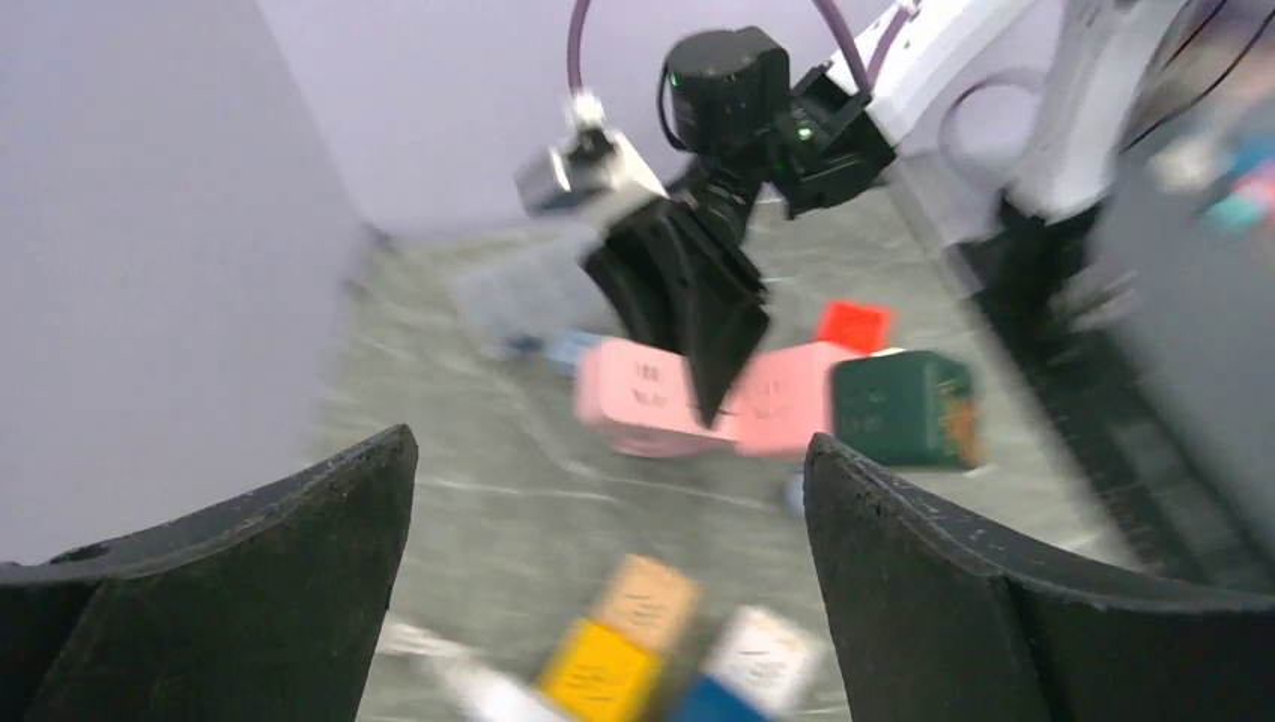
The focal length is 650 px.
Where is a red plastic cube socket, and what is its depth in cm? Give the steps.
Position in the image: (851, 324)
Edge pixels: (820, 320), (889, 334)
Span in pixels = √((889 − 820)² + (334 − 320)²) = 70 px
Physical span ≈ 6.6 cm
Distance = focal length × physical span / span in pixels = 650 × 6.6 / 70 = 61.3 cm
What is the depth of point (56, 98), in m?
0.401
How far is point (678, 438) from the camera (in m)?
0.363
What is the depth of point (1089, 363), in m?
0.644
